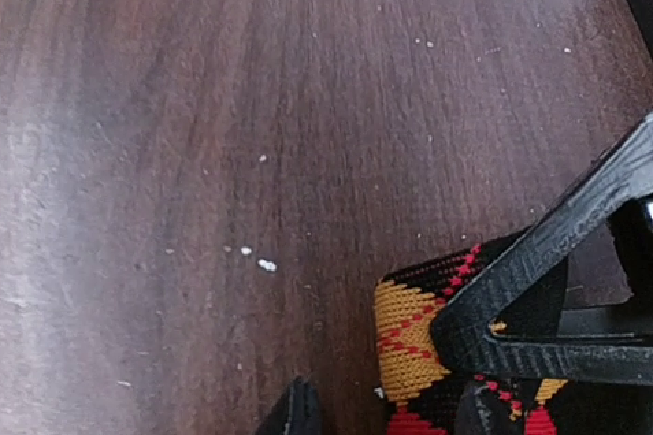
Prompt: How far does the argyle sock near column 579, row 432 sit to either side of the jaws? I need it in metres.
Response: 0.066 to the right

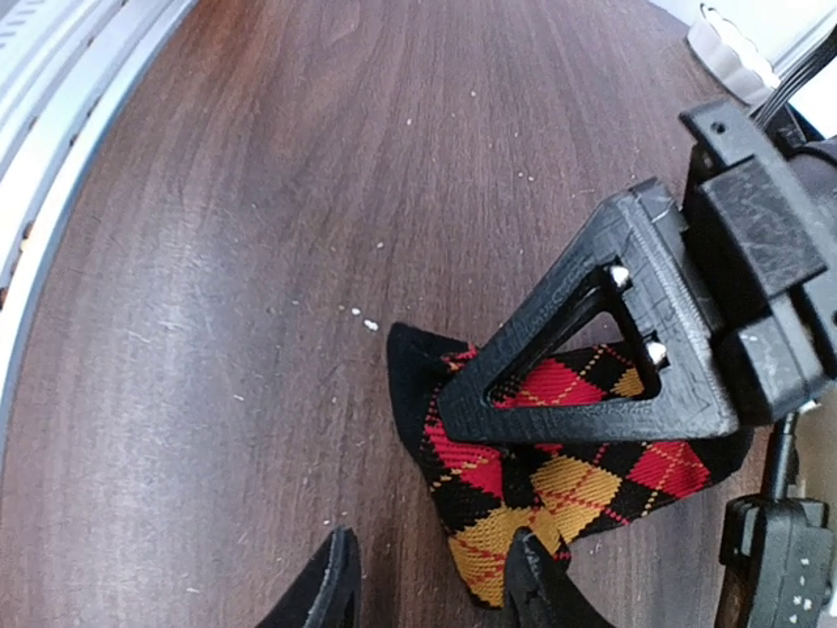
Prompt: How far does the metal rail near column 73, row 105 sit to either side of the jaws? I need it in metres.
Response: 0.164 to the left

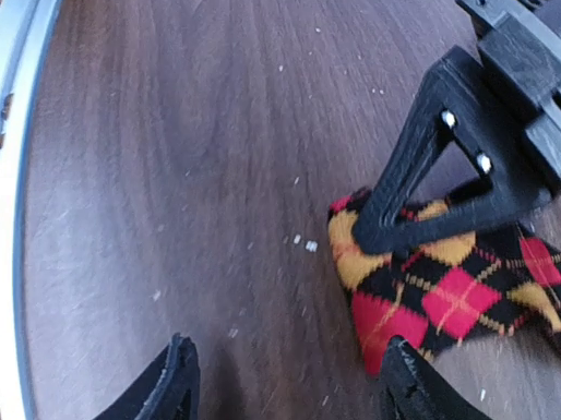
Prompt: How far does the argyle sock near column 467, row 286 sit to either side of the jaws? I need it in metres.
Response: 0.091 to the right

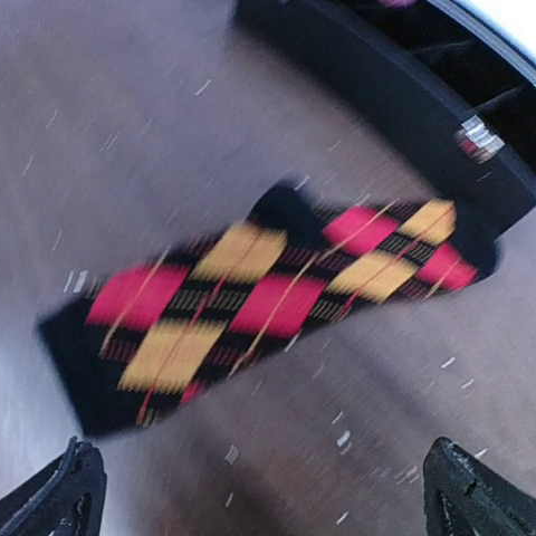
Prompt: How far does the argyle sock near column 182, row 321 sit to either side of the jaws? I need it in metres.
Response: 0.041 to the left

